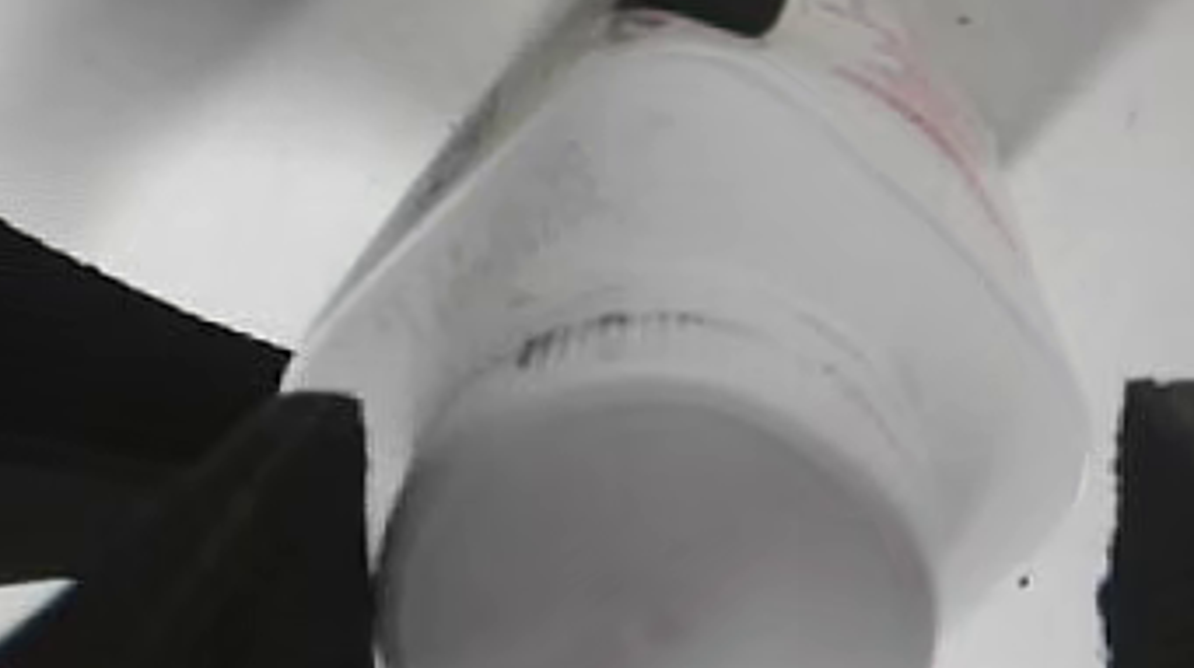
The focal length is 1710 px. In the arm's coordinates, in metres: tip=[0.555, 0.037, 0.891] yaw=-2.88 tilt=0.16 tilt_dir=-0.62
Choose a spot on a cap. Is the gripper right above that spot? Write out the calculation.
Cap: pixel (656, 624)
Where the gripper would land: (748, 520)
Error right in the picture ≈ -0.005 m
Error up in the picture ≈ -0.002 m
Picture right, in the arm's axes = (cos(yaw), sin(yaw)) = (cos(-2.88), sin(-2.88)) = (-0.966, -0.259)
Picture up, in the arm's axes = (-sin(yaw), cos(yaw)) = (0.259, -0.966)
Move = error right * picture right + error up * picture up = -0.005 * (-0.966, -0.259) + (-0.002) * (0.259, -0.966) = (0.004, 0.003) m
Target = tip + move = (0.555, 0.037) + (0.004, 0.003) = (0.559, 0.040) m
Length of the move = sqrt(0.004^2 + 0.003^2) = 0.005 m
Lined up (within 0.02 m)? 0.005 < 0.02, so yes
